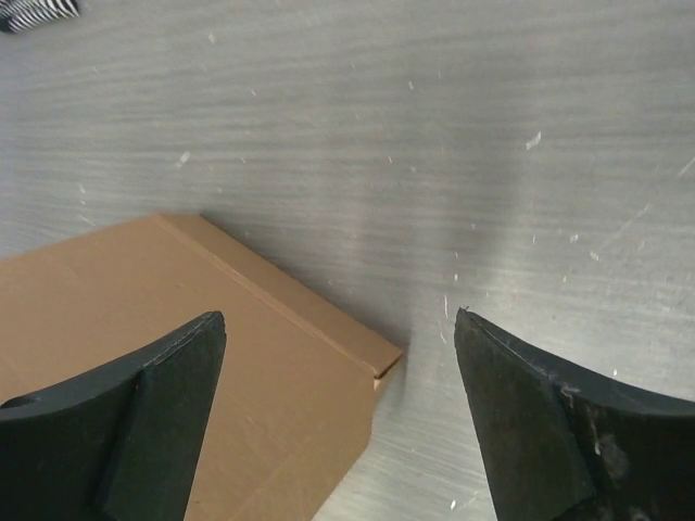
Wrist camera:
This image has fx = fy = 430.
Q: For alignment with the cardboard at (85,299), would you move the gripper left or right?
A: left
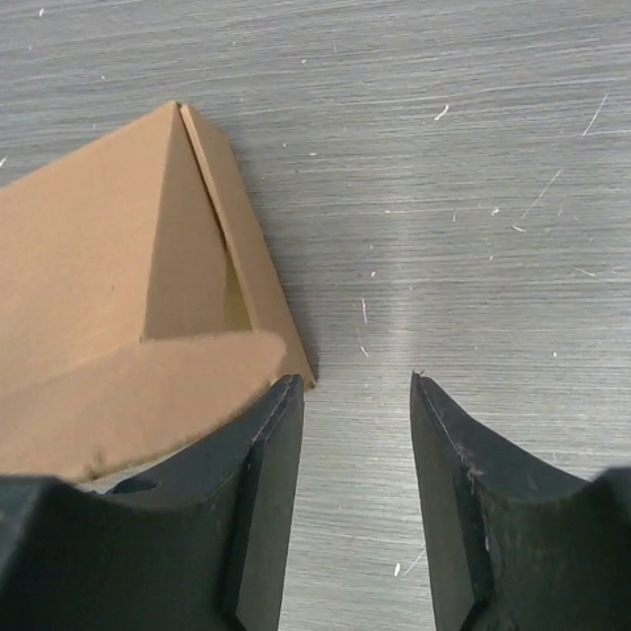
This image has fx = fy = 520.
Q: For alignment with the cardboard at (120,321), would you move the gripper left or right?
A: left
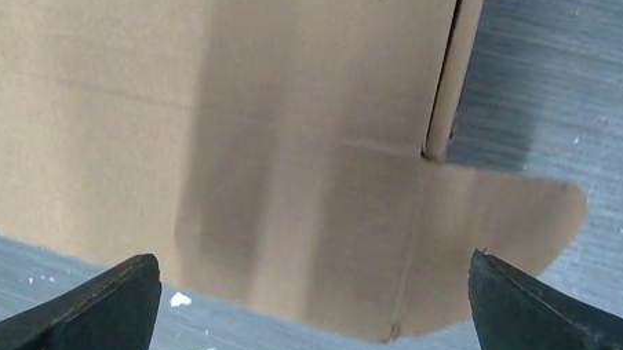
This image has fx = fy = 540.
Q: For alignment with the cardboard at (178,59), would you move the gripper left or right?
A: left
